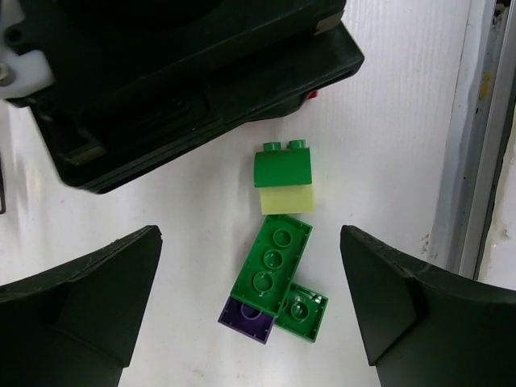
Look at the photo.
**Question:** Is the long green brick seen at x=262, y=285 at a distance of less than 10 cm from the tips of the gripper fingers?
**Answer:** yes

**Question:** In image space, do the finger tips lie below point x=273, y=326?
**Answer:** no

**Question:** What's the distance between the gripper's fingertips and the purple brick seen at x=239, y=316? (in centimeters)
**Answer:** 7.2

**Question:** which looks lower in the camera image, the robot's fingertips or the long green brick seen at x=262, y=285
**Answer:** the long green brick seen at x=262, y=285

